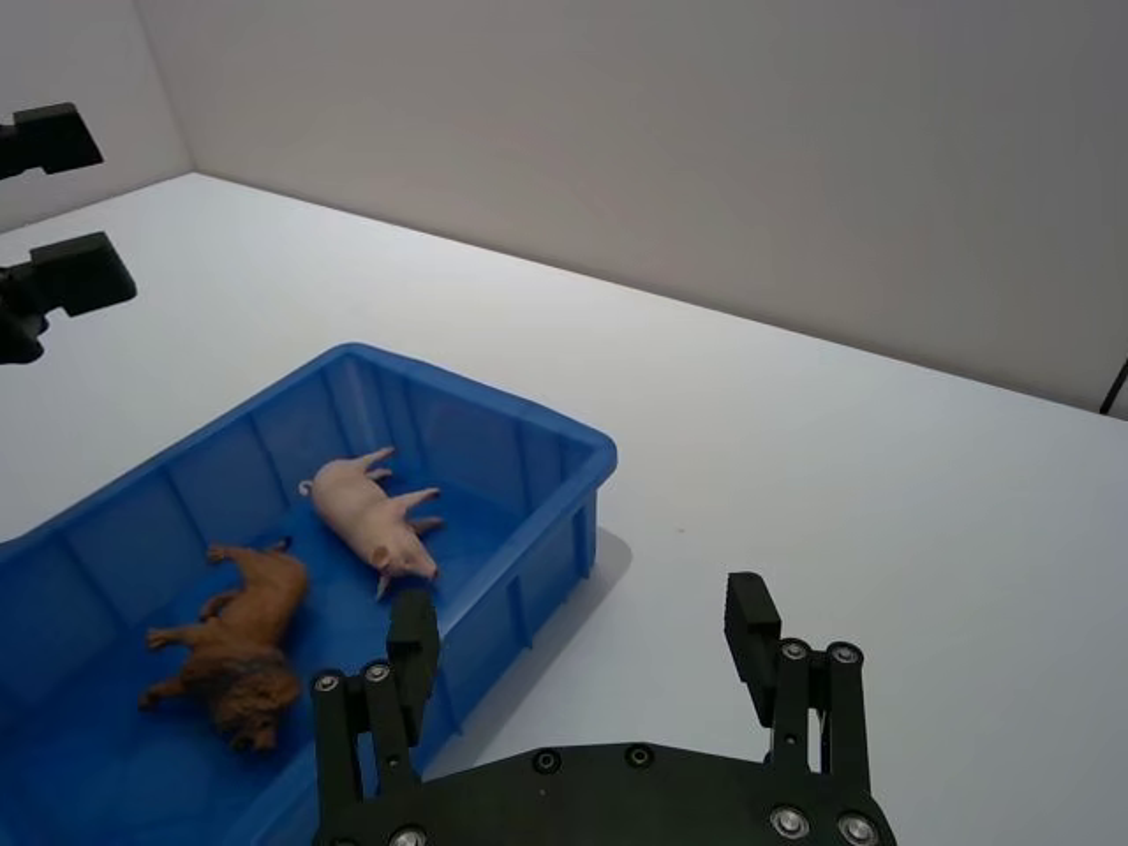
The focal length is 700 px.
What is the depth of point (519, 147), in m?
0.57
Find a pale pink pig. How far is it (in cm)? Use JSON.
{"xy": [374, 519], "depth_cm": 33.2}
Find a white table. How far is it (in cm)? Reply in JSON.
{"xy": [917, 494], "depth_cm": 36.8}
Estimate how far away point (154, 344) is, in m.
0.54
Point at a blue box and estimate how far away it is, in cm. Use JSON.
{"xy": [549, 453], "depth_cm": 32.4}
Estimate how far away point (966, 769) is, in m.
0.26
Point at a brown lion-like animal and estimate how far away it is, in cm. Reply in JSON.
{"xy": [233, 635], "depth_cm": 27.9}
